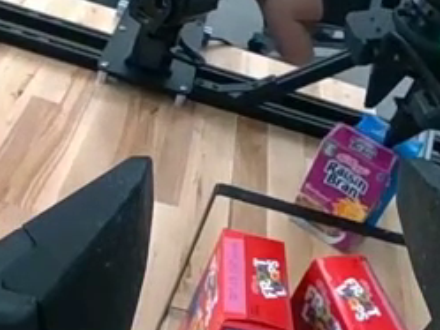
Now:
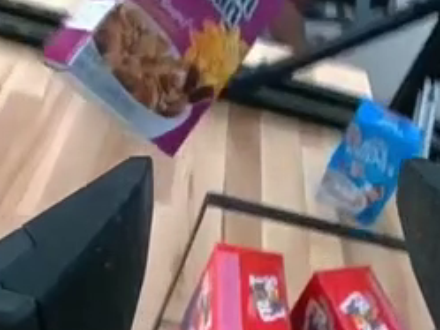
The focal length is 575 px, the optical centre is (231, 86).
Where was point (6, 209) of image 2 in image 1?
[25, 204]
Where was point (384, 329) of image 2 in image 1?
[376, 310]
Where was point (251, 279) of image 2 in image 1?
[255, 261]
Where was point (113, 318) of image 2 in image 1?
on the gripper
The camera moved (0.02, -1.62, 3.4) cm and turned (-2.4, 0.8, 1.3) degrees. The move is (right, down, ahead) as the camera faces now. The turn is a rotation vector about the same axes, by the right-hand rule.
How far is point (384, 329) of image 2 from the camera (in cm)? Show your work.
Match in image 1: (376, 310)
Lens distortion: small
Without the rotation = (376, 310) rotated by (2.4, -0.8, -1.3) degrees = (370, 279)
Disparity in y = 279 - 329 = -50 px
Pixels from centre = 279 - 86 = 193 px
Depth = (focal length * move down - pixels from centre * move ahead) / disparity = (575 * (-1.62) - 193 * 3.4) / (-50) = (-931.5 - 656.2) / (-50) = -1587.7 / (-50) = 31.8 cm
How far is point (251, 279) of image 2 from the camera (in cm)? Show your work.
Match in image 1: (255, 261)
Lens distortion: small
Without the rotation = (255, 261) rotated by (2.4, -0.8, -1.3) degrees = (250, 234)
Disparity in y = 234 - 279 = -45 px
Pixels from centre = 234 - 86 = 148 px
Depth = (focal length * move down - pixels from centre * move ahead) / disparity = (575 * (-1.62) - 148 * 3.4) / (-45) = (-931.5 - 503.2) / (-45) = -1434.7 / (-45) = 31.9 cm
